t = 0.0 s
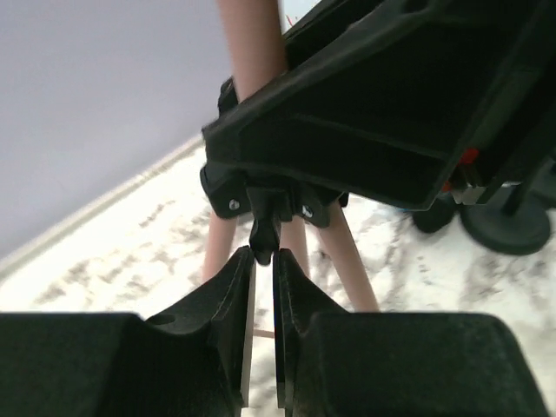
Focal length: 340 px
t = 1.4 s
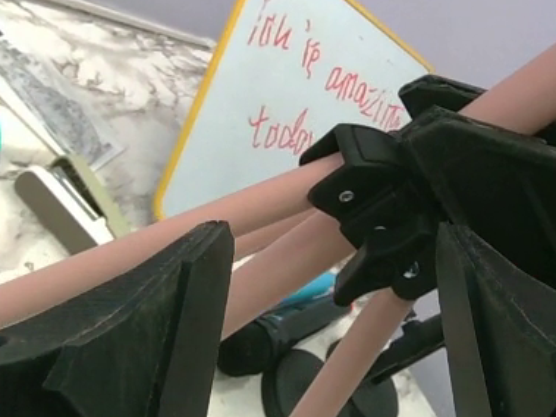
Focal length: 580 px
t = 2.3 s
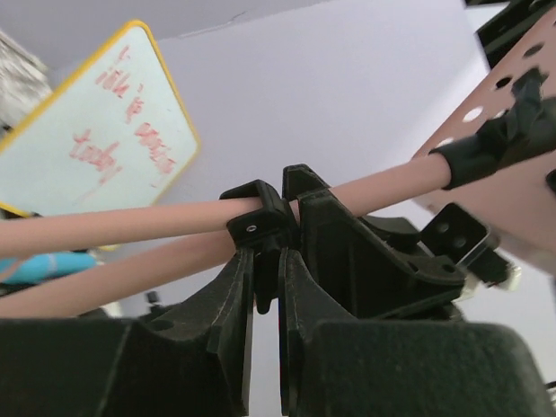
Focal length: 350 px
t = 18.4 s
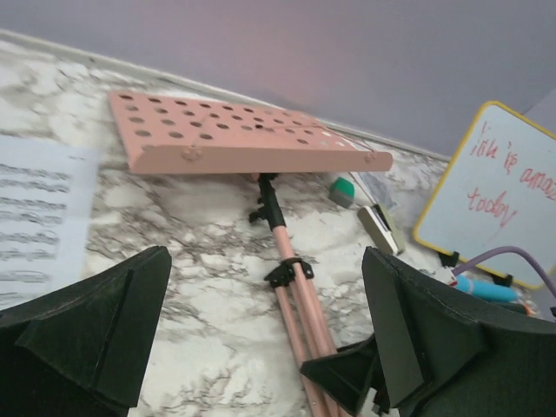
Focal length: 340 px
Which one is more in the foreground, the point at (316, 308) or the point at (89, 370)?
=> Going with the point at (89, 370).
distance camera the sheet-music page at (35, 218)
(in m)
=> The sheet-music page at (35, 218) sits about 0.386 m away.
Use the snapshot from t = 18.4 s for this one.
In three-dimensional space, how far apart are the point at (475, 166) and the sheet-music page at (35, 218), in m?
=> Best guess: 0.678 m.
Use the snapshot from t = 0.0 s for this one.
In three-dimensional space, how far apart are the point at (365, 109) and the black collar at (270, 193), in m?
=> approx 0.049 m
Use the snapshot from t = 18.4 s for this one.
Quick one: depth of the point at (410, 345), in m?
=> 0.096 m.
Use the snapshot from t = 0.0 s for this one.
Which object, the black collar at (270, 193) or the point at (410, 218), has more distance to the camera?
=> The point at (410, 218) is the more distant one.
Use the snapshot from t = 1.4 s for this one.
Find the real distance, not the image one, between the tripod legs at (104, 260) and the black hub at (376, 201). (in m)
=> It comes to 0.083 m.
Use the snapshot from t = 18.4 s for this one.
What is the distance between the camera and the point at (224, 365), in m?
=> Estimated at 0.391 m.
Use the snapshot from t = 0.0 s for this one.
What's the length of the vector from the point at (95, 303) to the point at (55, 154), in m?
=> Estimated: 0.231 m.
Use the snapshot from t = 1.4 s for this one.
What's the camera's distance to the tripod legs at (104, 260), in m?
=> Around 0.182 m.
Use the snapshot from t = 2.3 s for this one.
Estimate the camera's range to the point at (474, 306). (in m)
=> Close to 0.681 m.
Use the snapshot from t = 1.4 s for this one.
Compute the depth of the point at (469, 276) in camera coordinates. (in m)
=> That's 0.104 m.
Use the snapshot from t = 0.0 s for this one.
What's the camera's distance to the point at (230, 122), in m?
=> That's 0.112 m.
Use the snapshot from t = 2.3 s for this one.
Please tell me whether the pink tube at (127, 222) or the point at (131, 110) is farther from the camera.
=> I'd go with the point at (131, 110).
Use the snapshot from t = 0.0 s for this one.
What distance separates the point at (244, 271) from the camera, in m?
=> About 0.113 m.
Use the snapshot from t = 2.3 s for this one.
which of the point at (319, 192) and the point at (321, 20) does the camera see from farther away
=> It would be the point at (321, 20).
